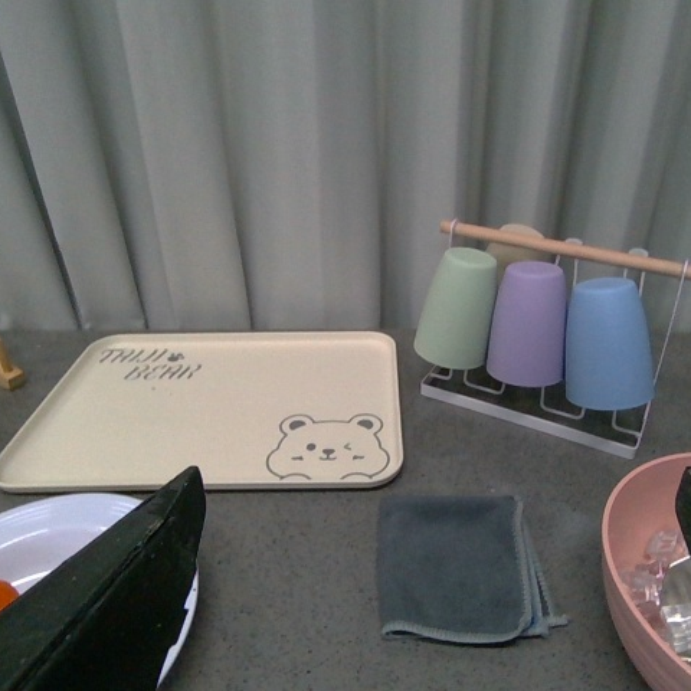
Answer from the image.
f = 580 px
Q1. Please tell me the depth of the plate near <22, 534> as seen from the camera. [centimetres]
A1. around 43.4 centimetres

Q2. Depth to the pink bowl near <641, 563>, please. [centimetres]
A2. around 40.2 centimetres

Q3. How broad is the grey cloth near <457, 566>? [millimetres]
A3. around 123 millimetres

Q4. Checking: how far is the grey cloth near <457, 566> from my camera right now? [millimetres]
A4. around 432 millimetres

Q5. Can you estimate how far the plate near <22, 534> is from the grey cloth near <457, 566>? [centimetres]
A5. around 33.2 centimetres

